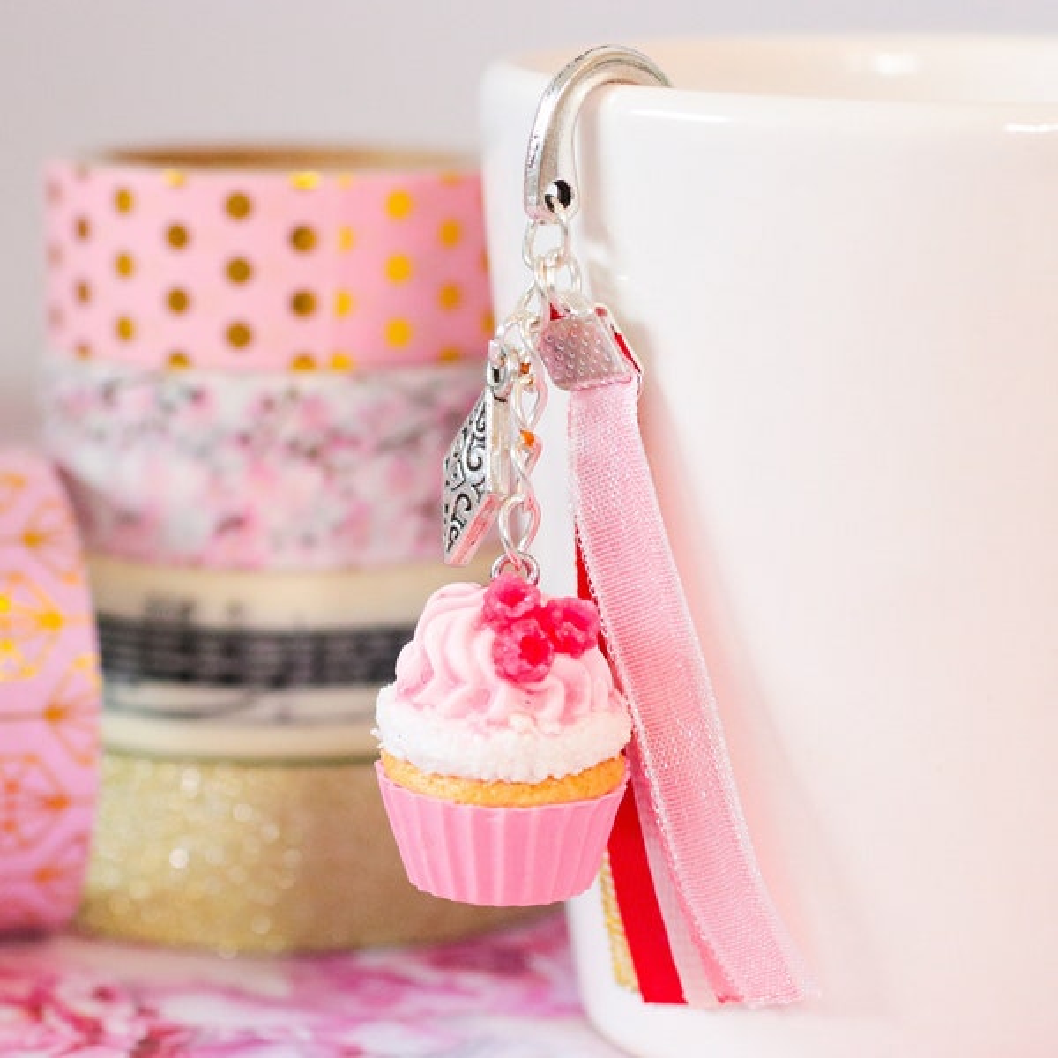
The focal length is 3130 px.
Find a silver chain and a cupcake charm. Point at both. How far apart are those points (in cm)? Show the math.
Silver chain: at (528, 385), depth ~ 22.7 cm
Cupcake charm: at (503, 746), depth ~ 21.6 cm
Gap across the image ~ 2.6 cm
Depth gap = 22.7 - 21.6 = 1.1 cm
Total distance = sqrt(gap across the image**2 + depth gap**2) = sqrt(2.6**2 + 1.1**2) = 2.8 cm
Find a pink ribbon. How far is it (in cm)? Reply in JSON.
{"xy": [669, 695], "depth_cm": 22.9}
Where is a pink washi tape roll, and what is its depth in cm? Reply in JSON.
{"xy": [268, 260], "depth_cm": 26.1}
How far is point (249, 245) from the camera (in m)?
0.260
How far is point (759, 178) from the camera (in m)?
0.220
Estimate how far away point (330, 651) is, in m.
0.264
